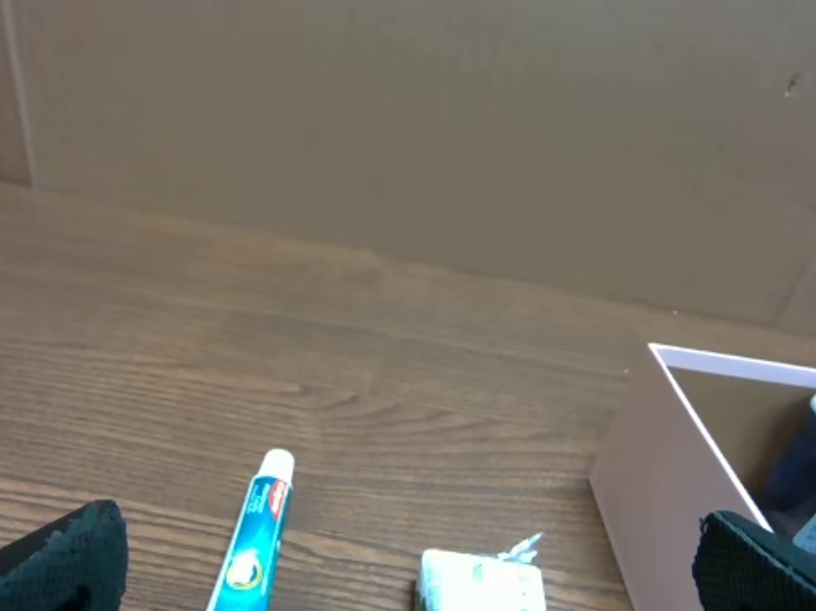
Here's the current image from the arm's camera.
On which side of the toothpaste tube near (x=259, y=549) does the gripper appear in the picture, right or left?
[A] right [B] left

[A]

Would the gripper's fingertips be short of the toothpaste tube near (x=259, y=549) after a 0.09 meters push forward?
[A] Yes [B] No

[A]

